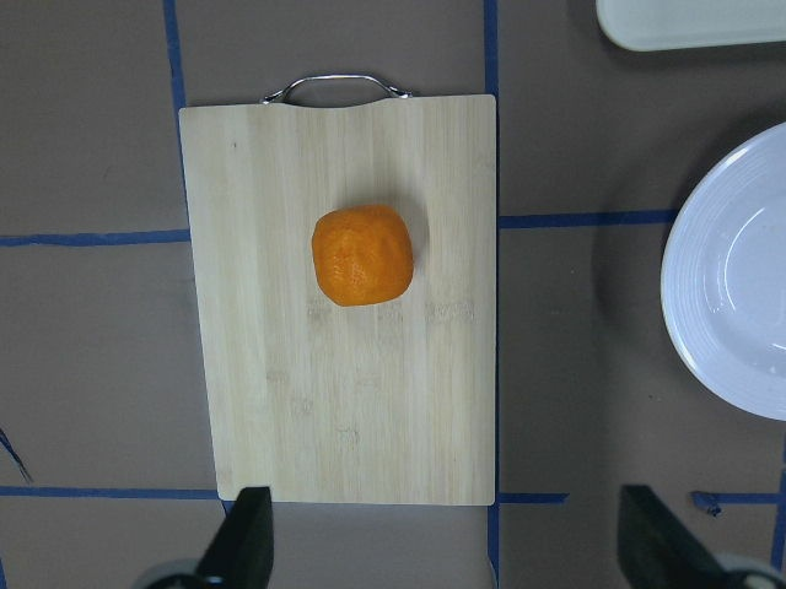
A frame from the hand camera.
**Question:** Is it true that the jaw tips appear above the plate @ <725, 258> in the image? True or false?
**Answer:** False

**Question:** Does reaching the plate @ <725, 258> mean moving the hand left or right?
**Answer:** right

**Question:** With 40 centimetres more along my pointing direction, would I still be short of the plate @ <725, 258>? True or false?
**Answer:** False

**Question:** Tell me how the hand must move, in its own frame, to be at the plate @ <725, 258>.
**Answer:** Right 23.1 centimetres, up 5.6 centimetres, forward 27.4 centimetres

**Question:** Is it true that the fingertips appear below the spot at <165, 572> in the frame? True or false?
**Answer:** False

